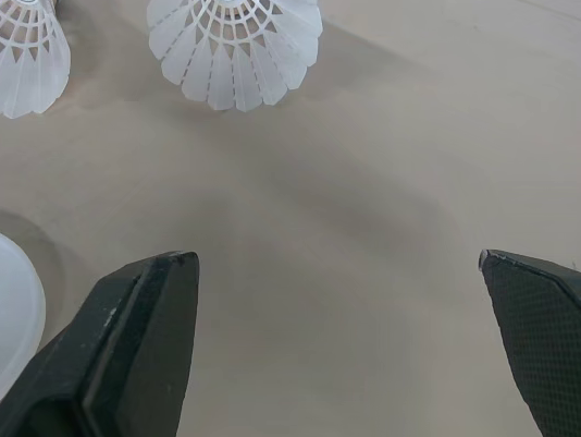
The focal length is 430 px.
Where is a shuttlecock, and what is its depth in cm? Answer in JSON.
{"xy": [236, 26], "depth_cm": 18.3}
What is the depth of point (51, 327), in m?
0.13
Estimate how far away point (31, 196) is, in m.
0.15
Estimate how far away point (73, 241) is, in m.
0.14
